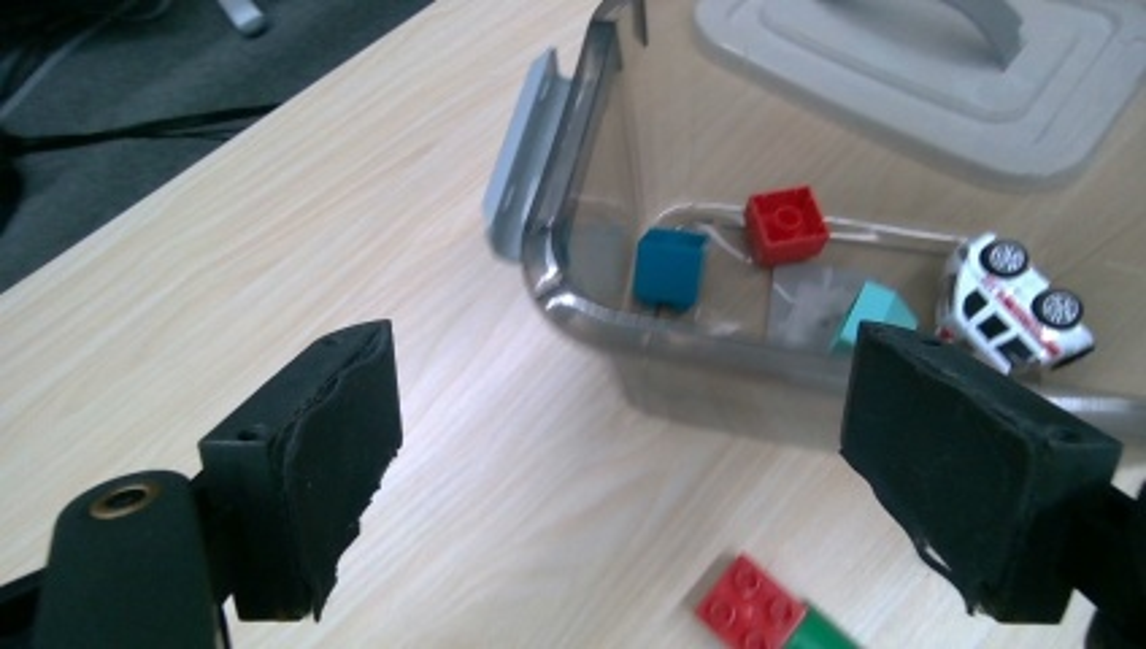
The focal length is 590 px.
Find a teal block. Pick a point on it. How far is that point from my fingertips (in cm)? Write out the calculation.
Where the fingertips would meet: pixel (622, 364), depth ≈ 11.4 cm
Teal block: pixel (671, 271), depth ≈ 29.4 cm
Forward = object depth − fingertip depth = 29.4 − 11.4 = 18.0 cm
Right of the fingertips ≈ 4.0 cm
Down from the fingertips ≈ -3.4 cm
Total distance = √(forward² + right² + down²) = √(18.0² + 4.0² + (-3.4)²) = 18.7 cm
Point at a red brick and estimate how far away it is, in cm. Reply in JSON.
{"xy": [787, 225], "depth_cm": 30.4}
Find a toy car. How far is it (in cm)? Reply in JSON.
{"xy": [1014, 301], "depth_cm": 24.4}
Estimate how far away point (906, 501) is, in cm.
8.3
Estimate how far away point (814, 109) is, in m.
0.354
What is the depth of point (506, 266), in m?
0.333
